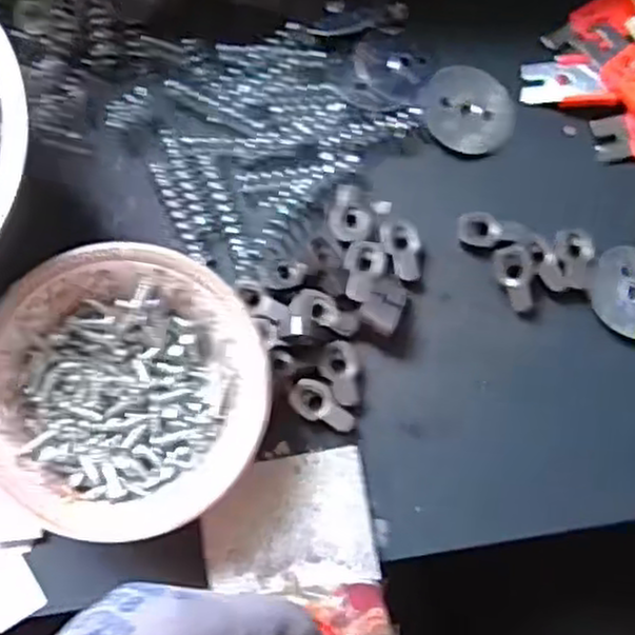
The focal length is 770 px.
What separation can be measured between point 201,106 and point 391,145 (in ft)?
0.312

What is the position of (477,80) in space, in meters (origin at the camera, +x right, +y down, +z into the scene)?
(0.081, -0.119, 0.405)

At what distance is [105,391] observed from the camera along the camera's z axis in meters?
0.338

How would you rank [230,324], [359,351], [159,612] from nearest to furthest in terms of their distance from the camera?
[159,612]
[230,324]
[359,351]

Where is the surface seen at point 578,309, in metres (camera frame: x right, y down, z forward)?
(0.125, -0.003, 0.373)

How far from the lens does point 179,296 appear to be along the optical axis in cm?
33.9

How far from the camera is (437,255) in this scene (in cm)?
37.7

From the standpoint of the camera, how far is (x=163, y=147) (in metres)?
0.386

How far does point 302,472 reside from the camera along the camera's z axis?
0.348m

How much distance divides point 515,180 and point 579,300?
0.067 metres

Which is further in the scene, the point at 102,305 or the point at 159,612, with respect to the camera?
the point at 102,305

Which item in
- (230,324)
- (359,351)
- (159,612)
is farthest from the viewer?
(359,351)

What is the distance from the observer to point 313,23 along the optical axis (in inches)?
15.88

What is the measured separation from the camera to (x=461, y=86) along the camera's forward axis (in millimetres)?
402

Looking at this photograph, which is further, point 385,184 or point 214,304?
point 385,184

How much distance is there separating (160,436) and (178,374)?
29mm

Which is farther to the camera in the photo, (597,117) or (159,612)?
(597,117)

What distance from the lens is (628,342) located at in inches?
14.76

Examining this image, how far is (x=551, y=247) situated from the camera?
37.4 centimetres

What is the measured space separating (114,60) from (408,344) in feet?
0.667

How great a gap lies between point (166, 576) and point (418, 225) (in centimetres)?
20.4

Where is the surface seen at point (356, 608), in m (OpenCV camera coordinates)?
(0.016, 0.120, 0.307)

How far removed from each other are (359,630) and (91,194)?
0.240 m
